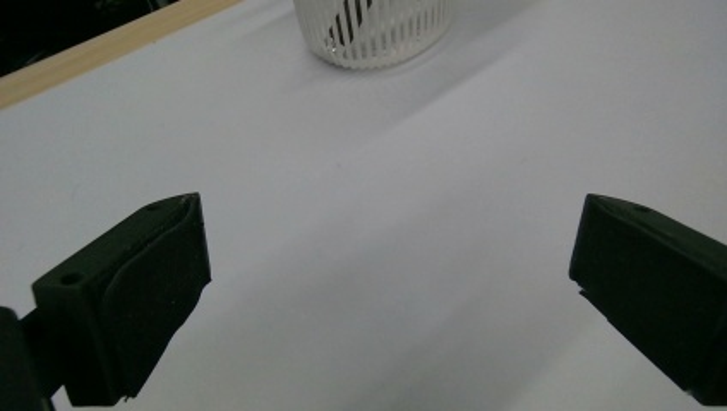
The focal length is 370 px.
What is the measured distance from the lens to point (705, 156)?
0.208 m

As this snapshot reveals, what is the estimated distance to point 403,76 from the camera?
26.8cm

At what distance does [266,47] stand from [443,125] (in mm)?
167

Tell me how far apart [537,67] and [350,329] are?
221 mm

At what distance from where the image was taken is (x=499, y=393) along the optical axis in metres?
0.153

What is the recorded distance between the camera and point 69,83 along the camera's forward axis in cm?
30.3

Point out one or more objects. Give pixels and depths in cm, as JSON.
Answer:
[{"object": "slats", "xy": [352, 26], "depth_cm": 24.8}]

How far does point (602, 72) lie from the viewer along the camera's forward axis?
25.2cm

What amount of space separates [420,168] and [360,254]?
2.57 inches

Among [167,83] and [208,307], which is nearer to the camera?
[208,307]

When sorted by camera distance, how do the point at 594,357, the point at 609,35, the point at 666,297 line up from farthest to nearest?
1. the point at 609,35
2. the point at 594,357
3. the point at 666,297

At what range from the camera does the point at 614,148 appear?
0.712 feet

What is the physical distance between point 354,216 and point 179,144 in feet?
0.443

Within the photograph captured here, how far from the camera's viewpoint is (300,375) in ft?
0.536

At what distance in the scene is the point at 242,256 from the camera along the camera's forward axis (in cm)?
19.9

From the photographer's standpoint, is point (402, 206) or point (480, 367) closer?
point (480, 367)

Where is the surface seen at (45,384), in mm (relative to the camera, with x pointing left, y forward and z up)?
(49, 57, -28)

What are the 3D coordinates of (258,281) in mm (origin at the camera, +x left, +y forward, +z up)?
(53, 191, -40)
